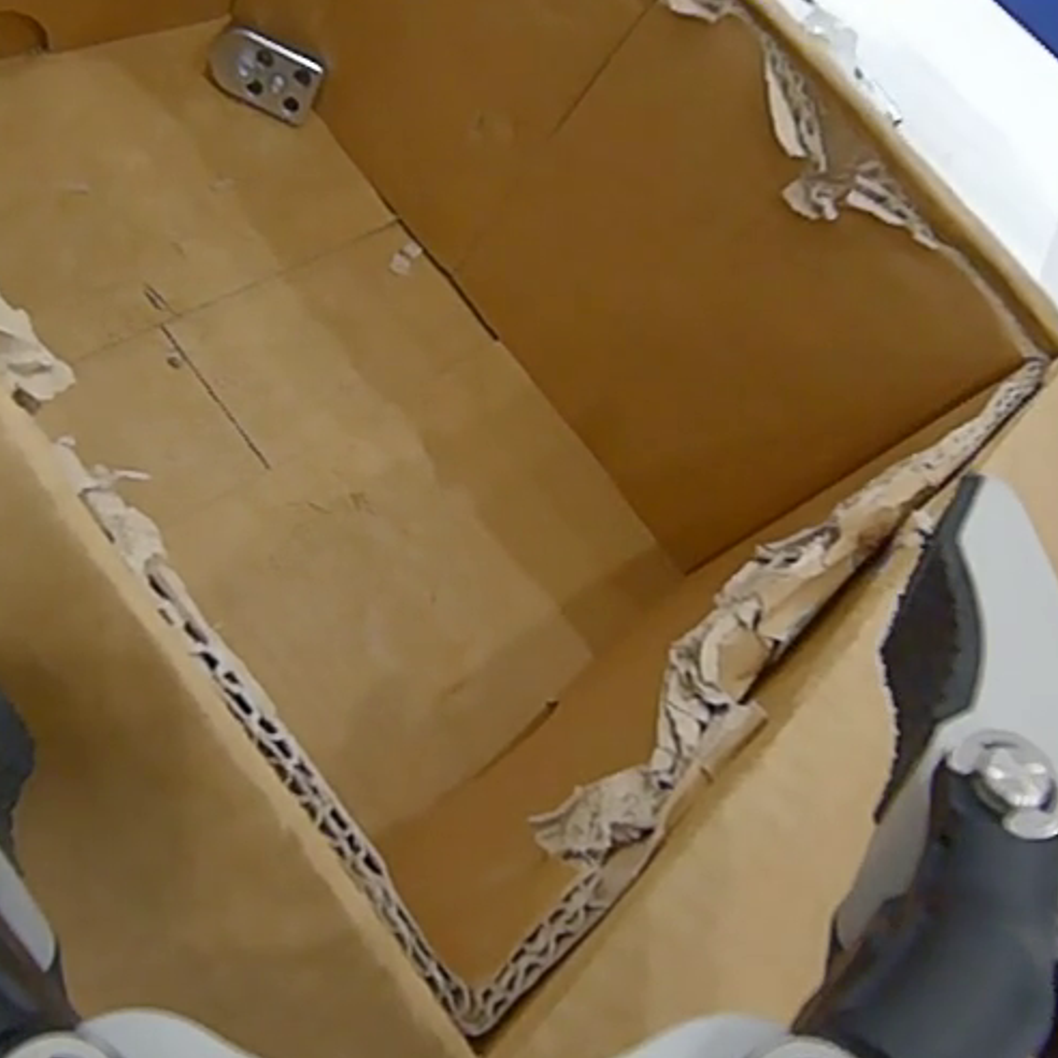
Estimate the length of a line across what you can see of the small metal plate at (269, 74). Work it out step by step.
Physical span ≈ 4.6 cm
Edges: (212, 49), (317, 98)
Span in pixels = sqrt((317 - 212)^2 + (98 - 49)^2) = 116 px
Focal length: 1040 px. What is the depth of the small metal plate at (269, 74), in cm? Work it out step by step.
Distance from the camera = focal length * physical span / span in pixels = 1040 * 4.6 / 116 = 41.2 cm
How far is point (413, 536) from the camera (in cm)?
34.8
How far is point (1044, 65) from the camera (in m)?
0.745
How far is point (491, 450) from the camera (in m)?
0.378
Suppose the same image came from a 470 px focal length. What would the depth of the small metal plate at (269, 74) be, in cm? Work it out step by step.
Distance from the camera = focal length * physical span / span in pixels = 470 * 4.6 / 116 = 18.6 cm
